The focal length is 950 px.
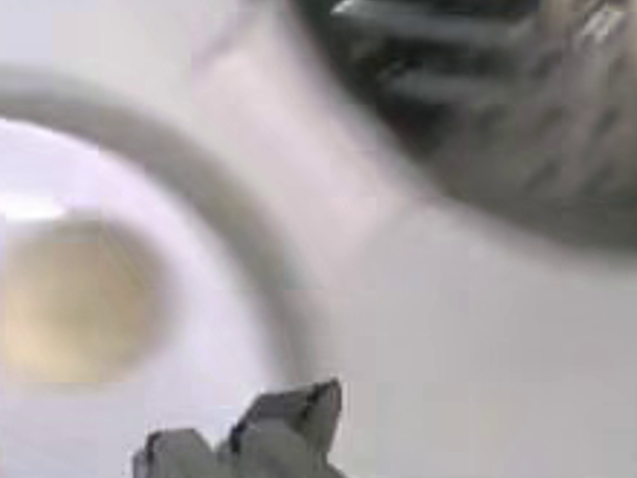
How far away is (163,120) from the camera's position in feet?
1.616

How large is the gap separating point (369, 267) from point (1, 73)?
204mm

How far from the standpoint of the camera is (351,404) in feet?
1.690

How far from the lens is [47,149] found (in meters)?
0.487

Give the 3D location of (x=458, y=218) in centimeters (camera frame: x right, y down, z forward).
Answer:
(7.7, -1.1, 50.7)

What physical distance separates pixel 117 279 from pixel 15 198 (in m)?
0.062

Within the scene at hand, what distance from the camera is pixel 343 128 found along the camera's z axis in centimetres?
49.9

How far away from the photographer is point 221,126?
0.494m

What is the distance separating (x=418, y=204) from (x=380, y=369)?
0.090m

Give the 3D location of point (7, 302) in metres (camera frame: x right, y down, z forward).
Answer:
(-0.149, 0.030, 0.499)

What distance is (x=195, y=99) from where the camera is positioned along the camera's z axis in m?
0.493

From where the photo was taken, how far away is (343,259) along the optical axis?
50.4 cm

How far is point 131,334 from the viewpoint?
1.656 ft

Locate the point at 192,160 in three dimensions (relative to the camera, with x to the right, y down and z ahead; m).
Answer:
(-0.061, -0.040, 0.494)

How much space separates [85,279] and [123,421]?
0.247 feet

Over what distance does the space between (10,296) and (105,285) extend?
4.5cm

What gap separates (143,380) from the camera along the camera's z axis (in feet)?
1.669
